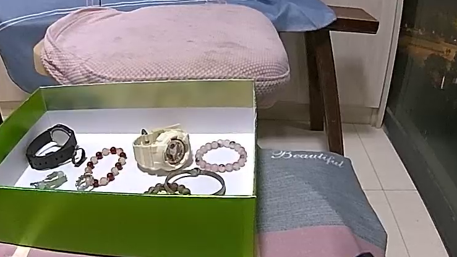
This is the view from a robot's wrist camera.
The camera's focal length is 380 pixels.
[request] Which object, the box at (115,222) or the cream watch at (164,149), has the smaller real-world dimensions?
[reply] The cream watch
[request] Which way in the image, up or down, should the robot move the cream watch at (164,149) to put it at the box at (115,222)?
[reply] Down
